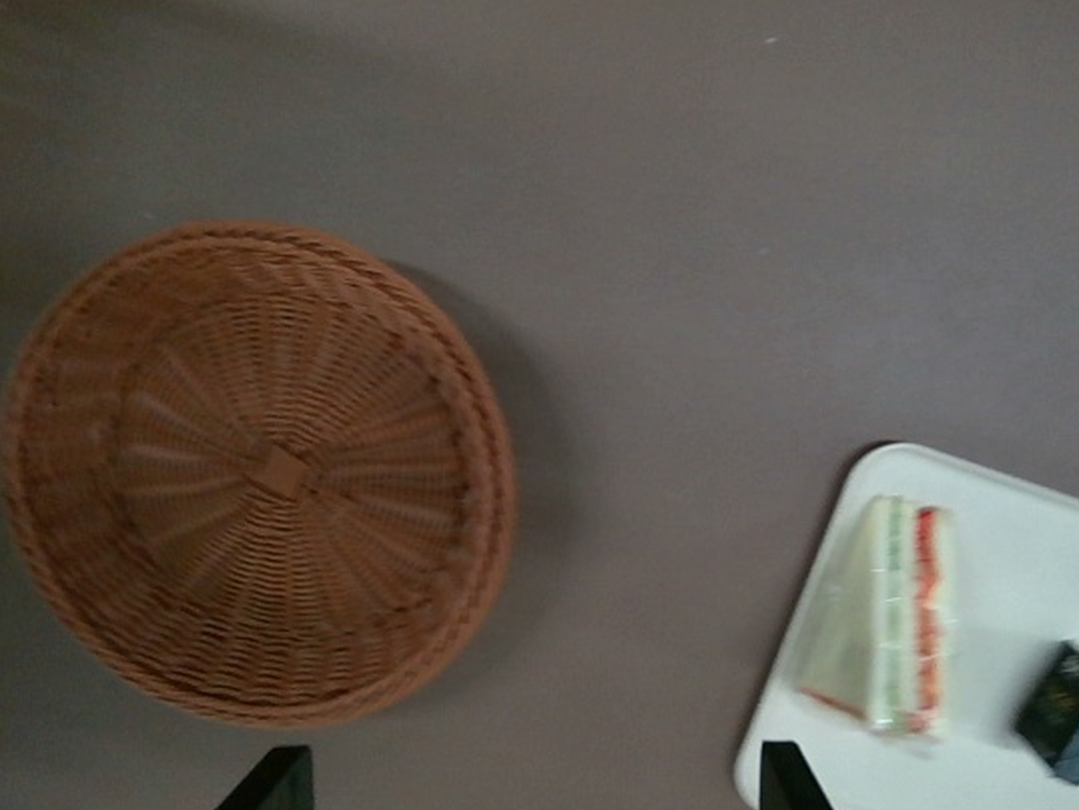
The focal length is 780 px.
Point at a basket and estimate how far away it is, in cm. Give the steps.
Location: (261, 496)
Edges: (259, 223), (259, 724)
Size in the image = 724 − 223 = 501 px
Real size ≈ 28.5 cm
Distance = focal length × real size / size in the image = 780 × 28.5 / 501 = 44.4 cm
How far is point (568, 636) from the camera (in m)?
0.50
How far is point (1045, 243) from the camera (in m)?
0.47
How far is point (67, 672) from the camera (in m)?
0.50
